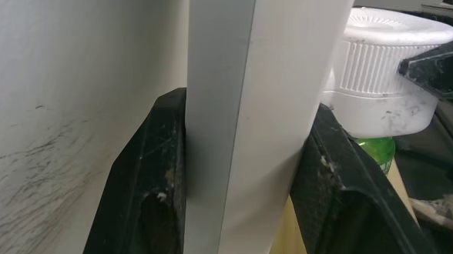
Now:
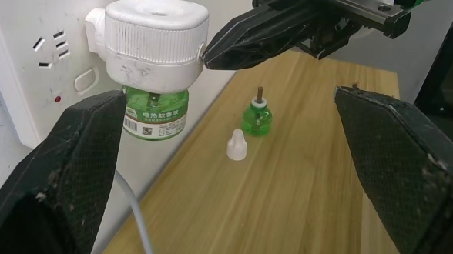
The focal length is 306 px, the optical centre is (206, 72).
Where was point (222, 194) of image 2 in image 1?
out of view
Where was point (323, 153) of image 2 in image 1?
hidden
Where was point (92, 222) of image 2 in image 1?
on the gripper
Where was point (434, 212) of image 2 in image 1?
on the gripper
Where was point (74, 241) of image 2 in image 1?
on the gripper
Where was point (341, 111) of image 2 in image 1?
on the gripper
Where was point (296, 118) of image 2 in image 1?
hidden
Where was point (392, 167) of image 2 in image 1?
on the gripper
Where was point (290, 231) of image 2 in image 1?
out of view
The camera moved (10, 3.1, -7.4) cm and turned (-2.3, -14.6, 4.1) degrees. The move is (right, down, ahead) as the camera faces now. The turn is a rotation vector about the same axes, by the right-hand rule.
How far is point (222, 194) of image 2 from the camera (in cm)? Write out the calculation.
In image 1: out of view, so can't triangulate
Depth by eye ≈ 36.4 cm
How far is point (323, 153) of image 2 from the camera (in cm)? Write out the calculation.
In image 1: hidden, so can't triangulate
Depth by eye ≈ 42.2 cm
